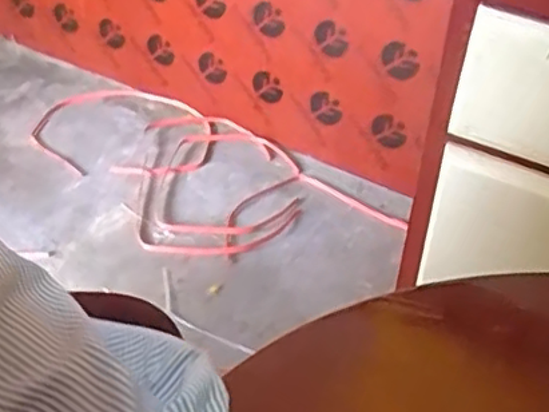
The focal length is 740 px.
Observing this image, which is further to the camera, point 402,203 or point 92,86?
point 92,86

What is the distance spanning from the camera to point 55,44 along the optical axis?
1.788 m

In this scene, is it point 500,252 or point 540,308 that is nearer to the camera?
point 540,308

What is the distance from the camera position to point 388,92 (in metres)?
1.323

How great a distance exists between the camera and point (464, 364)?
72.8 centimetres

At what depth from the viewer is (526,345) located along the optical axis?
0.681 metres

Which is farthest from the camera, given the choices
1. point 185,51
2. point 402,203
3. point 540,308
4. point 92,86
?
point 92,86

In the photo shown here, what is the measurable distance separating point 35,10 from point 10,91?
21.0cm

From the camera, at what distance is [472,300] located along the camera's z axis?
2.330 ft

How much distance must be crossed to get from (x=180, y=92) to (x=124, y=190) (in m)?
0.308

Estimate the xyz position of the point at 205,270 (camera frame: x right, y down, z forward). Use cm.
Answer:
(-11.6, 10.8, 123.7)

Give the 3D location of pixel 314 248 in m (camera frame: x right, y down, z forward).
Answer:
(0.071, 0.074, 1.305)

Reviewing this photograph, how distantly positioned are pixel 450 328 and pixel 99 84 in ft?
4.033

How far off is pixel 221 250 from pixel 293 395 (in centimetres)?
47.0

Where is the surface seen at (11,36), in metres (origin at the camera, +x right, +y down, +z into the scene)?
(-0.657, -0.422, 1.855)

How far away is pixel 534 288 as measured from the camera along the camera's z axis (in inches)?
25.76

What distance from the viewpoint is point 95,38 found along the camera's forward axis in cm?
169.7

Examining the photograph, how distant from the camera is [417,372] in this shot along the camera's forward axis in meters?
0.775

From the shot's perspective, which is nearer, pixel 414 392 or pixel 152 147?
pixel 414 392

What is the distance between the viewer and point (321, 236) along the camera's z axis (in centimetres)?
134.0

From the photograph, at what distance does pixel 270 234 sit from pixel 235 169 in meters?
0.235

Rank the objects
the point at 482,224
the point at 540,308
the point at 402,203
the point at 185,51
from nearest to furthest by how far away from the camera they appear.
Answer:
the point at 540,308 < the point at 482,224 < the point at 402,203 < the point at 185,51

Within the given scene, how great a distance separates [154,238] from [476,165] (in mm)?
735
